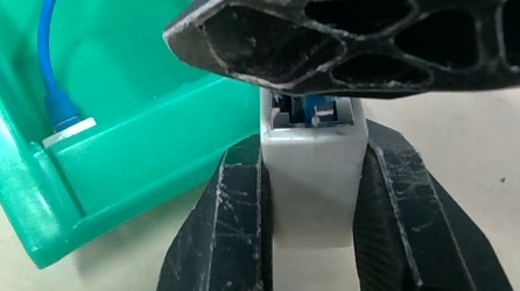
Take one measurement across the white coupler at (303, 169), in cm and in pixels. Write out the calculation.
True size ≈ 1.6 cm
Opposite edges: (267, 169), (360, 169)
Size in the image = 360 - 267 = 93 px
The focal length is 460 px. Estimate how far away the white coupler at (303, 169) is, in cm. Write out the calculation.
Distance from the camera = focal length · true size / size in the image = 460 · 1.6 / 93 = 7.9 cm
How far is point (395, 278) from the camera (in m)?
0.06
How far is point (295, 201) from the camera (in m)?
0.08
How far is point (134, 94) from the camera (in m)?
0.20
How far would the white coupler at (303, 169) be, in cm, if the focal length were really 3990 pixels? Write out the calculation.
Distance from the camera = focal length · true size / size in the image = 3990 · 1.6 / 93 = 68.6 cm
